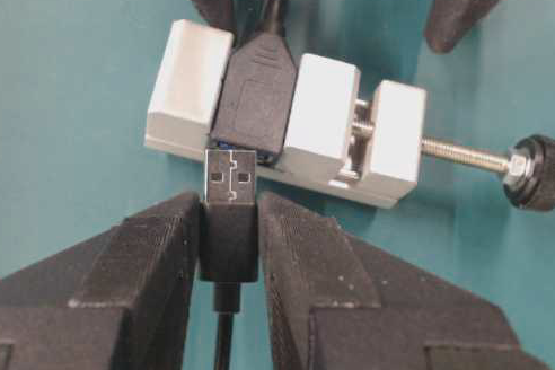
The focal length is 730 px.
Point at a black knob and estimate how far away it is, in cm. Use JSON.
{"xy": [542, 191], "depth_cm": 16.8}
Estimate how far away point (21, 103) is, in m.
0.18
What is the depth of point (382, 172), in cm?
16.6
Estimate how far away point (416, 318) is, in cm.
8.1
